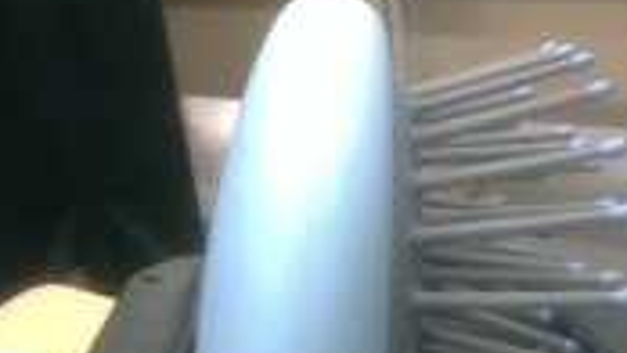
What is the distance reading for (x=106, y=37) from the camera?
4.370 ft

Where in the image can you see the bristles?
(509, 300)

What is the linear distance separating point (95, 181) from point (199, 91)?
58.9 centimetres

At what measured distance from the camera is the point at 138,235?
147.2 cm

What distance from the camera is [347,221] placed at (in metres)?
0.07

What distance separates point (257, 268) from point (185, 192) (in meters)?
1.37

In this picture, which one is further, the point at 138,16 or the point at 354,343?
the point at 138,16

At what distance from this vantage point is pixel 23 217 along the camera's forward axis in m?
1.44

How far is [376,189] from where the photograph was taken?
75 mm

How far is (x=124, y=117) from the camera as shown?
1.39 m

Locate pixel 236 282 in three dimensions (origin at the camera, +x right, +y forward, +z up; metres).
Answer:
(-0.007, 0.074, -0.010)

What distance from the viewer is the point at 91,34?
1.34 m

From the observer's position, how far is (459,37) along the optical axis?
160.3 cm

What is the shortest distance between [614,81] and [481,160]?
151.7cm

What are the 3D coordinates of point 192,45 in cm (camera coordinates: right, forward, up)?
(-29.4, 194.3, 31.5)

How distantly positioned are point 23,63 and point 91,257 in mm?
391

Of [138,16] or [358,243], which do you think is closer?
[358,243]
